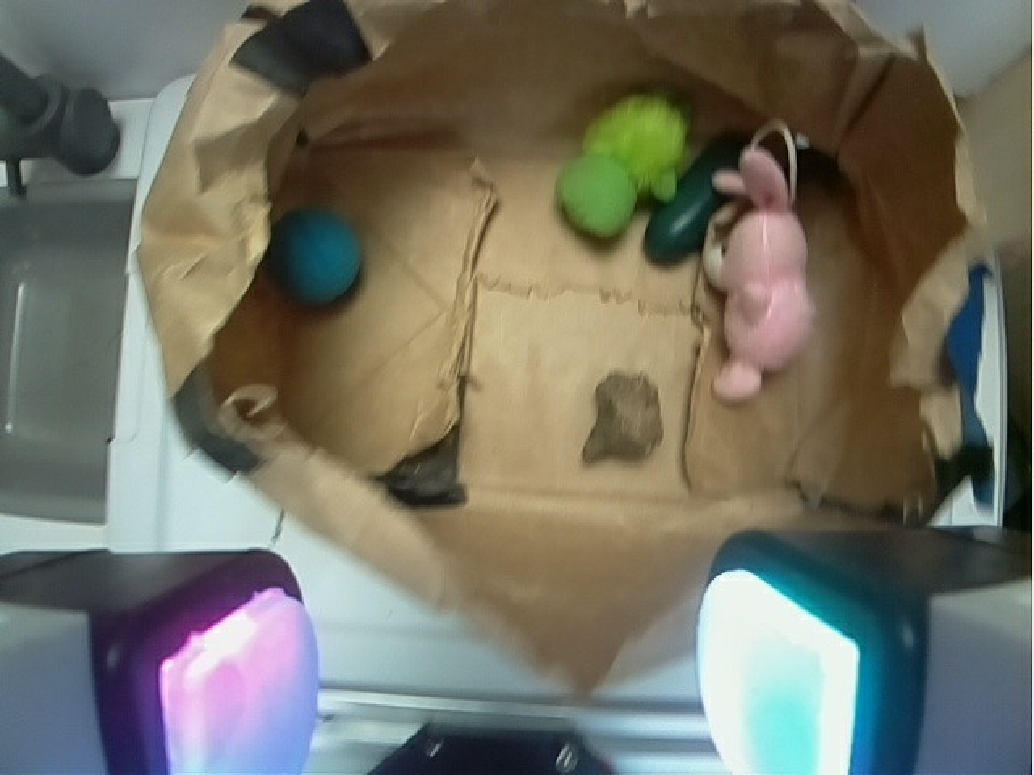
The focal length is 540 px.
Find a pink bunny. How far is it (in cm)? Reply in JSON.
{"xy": [760, 267], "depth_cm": 20.6}
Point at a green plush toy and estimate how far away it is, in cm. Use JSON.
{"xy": [634, 146], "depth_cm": 21.7}
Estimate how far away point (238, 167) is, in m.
0.157
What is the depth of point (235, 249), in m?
0.154
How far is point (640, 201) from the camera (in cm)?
25.0
